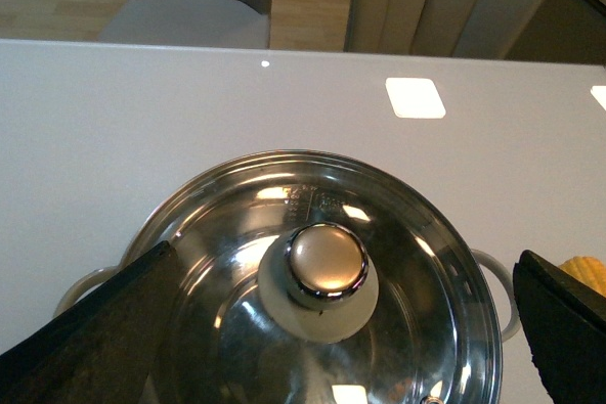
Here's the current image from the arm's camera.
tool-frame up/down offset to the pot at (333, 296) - down 3 in
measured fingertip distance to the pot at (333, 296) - 4 in
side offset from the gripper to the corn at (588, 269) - right 11 in
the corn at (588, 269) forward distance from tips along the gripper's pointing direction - 9 in
